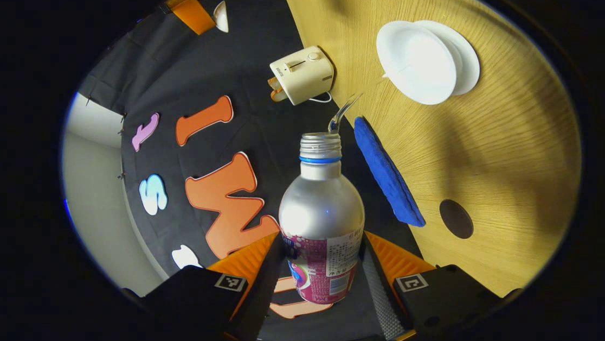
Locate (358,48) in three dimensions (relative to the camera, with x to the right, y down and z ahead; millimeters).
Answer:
(91, -240, 218)

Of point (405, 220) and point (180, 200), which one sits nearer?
point (405, 220)

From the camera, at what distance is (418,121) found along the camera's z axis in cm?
20.8

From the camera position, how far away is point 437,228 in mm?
280

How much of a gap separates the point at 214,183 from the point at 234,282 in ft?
1.859

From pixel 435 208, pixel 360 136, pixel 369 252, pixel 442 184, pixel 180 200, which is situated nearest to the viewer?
pixel 369 252

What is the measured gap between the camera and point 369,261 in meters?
0.095

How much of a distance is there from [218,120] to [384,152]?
1.890ft

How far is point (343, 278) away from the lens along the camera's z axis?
4.39 inches

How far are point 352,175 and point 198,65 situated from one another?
2.509 ft

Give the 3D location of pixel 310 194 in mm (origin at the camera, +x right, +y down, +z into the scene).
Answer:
(5, 16, 103)

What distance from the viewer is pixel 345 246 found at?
100 mm

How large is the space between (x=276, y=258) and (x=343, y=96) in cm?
50.3

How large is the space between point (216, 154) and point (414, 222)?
683 mm

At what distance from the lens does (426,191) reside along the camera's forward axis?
27.6cm

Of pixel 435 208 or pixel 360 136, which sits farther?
pixel 360 136

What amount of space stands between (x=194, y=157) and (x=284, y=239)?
64.7cm

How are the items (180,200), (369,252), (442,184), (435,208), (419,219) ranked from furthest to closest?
(180,200) → (419,219) → (435,208) → (442,184) → (369,252)

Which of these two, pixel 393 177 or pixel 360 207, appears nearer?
pixel 360 207

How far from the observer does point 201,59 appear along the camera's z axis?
1.529 ft

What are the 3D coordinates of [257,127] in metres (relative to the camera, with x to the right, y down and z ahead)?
(-0.165, -0.174, 0.592)

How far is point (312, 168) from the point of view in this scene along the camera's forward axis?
103 mm

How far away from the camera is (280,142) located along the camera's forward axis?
58.7 centimetres
